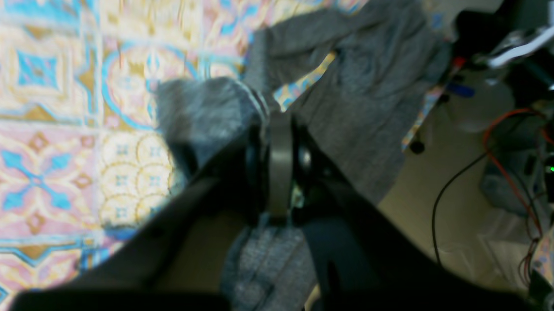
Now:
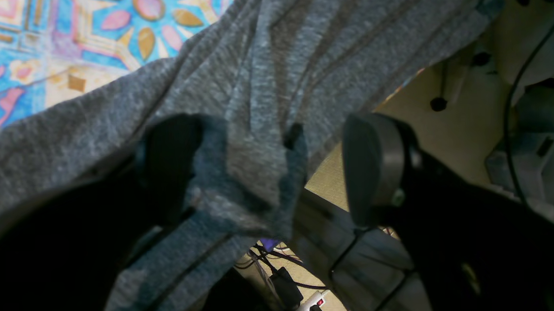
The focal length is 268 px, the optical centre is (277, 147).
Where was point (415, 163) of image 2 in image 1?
on the gripper
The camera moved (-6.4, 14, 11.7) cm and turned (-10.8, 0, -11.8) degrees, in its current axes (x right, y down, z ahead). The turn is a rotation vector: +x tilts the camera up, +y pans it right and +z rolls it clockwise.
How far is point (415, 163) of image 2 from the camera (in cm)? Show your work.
Same point in image 1: it moves with the camera, so can't triangulate
Depth by eye ≈ 7.2 cm
